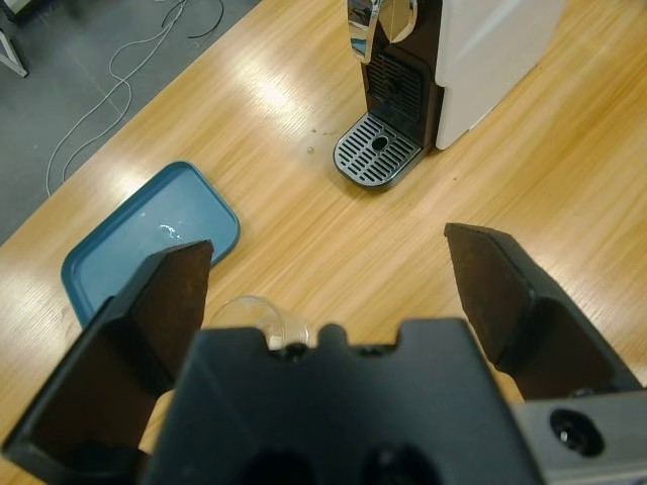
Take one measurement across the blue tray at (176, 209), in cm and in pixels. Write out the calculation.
Physical span ≈ 24.1 cm
Edges: (75, 311), (216, 193)
Span in the image = sqrt((216 - 75)^2 + (311 - 193)^2) = 184 px
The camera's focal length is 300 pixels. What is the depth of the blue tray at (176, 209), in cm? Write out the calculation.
Distance = focal length * physical span / span in the image = 300 * 24.1 / 184 = 39.3 cm
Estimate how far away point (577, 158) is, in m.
0.31
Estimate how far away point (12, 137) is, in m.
1.86
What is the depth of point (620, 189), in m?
0.29
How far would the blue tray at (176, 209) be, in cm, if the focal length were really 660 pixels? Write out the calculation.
Distance = focal length * physical span / span in the image = 660 * 24.1 / 184 = 86.4 cm
